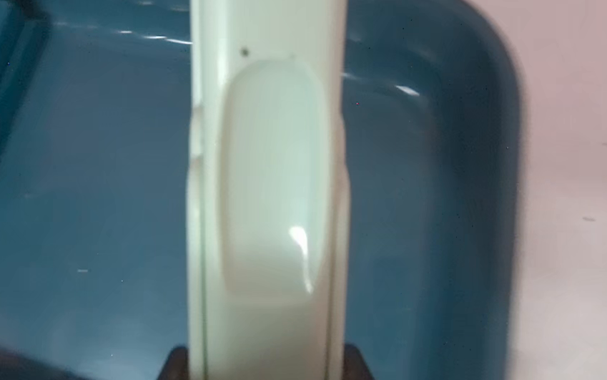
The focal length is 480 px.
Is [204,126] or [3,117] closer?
[204,126]

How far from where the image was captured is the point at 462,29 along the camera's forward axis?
207 mm

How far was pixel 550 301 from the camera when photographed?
255mm

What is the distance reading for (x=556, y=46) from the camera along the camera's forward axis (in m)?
0.269

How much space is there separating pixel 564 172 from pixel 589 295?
5.6cm

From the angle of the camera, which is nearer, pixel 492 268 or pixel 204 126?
pixel 204 126

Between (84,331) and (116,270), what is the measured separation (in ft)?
0.108

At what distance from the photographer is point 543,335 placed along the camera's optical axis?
0.833 feet

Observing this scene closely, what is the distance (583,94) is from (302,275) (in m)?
0.248

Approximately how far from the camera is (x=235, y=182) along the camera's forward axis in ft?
0.235

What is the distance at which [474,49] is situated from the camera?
0.210m

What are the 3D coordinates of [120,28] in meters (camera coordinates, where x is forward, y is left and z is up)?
(0.279, 0.114, 0.093)

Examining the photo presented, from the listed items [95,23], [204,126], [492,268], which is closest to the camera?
[204,126]

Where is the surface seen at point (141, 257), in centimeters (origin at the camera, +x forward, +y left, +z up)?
(26.7, 9.0, -3.3)

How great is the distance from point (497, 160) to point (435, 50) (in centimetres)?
6.2

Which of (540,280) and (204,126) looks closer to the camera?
(204,126)

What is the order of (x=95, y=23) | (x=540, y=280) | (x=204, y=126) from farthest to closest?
(x=95, y=23) > (x=540, y=280) > (x=204, y=126)

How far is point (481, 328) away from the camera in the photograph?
199mm

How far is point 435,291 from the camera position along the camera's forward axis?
0.836ft

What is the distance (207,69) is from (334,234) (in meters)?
0.030

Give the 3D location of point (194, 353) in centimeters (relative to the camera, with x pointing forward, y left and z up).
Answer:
(8.0, 1.8, -2.4)

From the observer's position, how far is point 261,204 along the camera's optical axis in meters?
0.073

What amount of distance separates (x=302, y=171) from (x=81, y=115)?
24.9cm
